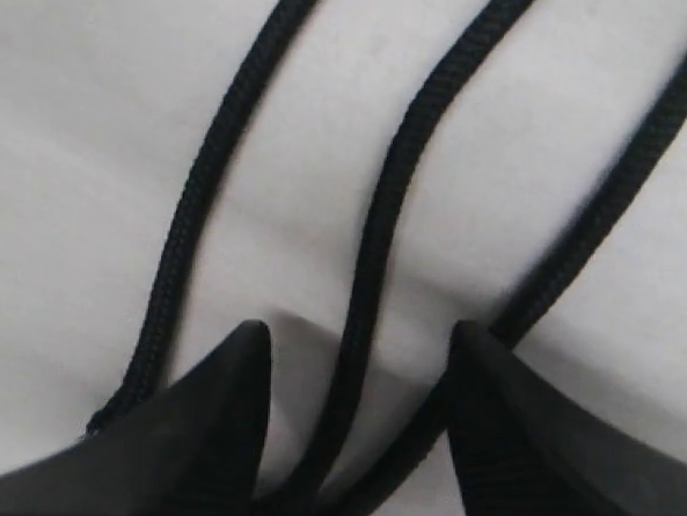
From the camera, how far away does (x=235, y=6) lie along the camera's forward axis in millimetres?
122

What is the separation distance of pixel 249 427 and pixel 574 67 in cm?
9.3

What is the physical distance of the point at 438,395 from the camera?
13.2 cm

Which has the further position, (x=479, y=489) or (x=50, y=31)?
(x=50, y=31)

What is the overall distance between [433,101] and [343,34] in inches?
0.97

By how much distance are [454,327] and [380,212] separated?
0.094 feet

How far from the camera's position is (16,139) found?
5.37 inches

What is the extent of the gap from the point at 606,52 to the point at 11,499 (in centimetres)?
12.1

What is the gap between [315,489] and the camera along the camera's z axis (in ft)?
0.46

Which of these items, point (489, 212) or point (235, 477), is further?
point (489, 212)

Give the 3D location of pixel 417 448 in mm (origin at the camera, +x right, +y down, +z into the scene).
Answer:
(17, 43, 134)

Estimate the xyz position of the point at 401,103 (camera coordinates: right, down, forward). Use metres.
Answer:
(0.012, -0.033, 0.121)

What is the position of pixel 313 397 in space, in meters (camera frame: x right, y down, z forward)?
(-0.007, 0.033, 0.138)

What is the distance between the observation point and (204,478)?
0.07 metres

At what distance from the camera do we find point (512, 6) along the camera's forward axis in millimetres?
111

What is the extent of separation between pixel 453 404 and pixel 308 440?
0.04 m

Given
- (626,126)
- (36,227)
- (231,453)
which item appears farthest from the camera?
(36,227)

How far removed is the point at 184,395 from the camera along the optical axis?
0.279 ft

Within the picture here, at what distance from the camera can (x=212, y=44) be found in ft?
0.41

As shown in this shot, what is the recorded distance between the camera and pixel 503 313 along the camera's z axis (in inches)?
4.98

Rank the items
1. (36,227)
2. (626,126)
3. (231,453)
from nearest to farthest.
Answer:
(231,453) < (626,126) < (36,227)

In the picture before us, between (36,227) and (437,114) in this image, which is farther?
(36,227)

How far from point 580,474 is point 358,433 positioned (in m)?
0.08
